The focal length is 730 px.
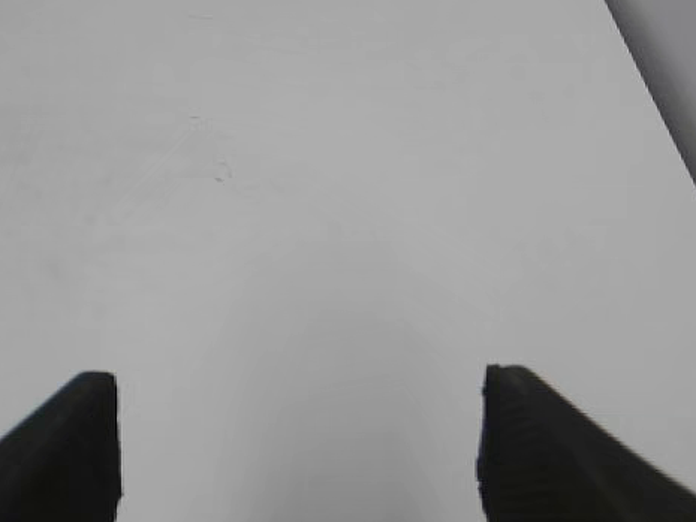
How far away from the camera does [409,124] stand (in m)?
0.514

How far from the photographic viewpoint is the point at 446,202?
47.1 centimetres

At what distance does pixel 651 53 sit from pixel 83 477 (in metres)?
0.633

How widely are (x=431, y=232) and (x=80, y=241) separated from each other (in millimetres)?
211

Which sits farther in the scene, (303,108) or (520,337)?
(303,108)

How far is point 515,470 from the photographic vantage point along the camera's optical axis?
10.7 cm

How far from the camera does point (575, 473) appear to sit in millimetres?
88

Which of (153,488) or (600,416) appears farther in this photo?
(600,416)

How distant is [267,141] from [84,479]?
1.335 ft

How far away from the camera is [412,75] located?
21.54 inches

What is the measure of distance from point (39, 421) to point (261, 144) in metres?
0.406

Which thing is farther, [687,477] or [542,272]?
[542,272]

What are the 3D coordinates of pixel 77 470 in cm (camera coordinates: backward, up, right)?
(-9.7, -2.8, -3.6)

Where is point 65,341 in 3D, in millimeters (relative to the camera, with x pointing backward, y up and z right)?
(-384, -43, -150)

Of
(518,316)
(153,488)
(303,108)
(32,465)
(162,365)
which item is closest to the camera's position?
(32,465)

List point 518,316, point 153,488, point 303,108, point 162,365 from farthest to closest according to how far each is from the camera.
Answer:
point 303,108, point 518,316, point 162,365, point 153,488

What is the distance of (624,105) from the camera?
0.546 meters

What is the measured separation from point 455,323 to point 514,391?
30.9cm

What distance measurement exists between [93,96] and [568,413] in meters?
0.470

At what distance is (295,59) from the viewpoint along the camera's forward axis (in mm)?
547

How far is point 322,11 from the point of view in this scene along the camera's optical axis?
0.586 meters

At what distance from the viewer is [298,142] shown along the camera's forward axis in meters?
0.494

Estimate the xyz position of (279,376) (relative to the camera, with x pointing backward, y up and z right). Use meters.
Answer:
(-0.384, -0.061, -0.036)
